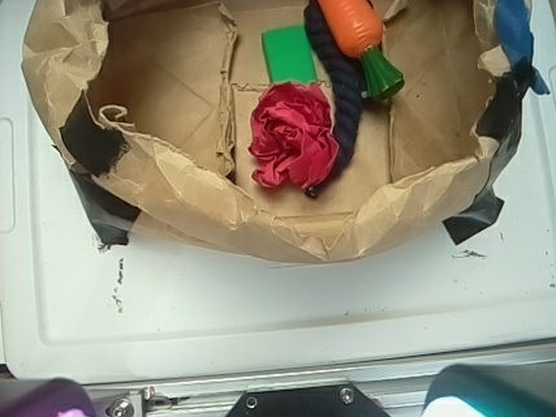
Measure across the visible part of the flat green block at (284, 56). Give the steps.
Actual size ≈ 3.2 cm
Edges: (264, 60), (312, 52)
Apparent size = √((312 − 264)² + (60 − 52)²) = 49 px
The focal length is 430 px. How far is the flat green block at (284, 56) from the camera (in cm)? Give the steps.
Distance = focal length × actual size / apparent size = 430 × 3.2 / 49 = 28.1 cm
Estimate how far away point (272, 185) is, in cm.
26.5
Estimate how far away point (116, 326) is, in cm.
28.9
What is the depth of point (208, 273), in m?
0.289
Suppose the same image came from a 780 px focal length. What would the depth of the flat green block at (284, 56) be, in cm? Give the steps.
Distance = focal length × actual size / apparent size = 780 × 3.2 / 49 = 50.9 cm
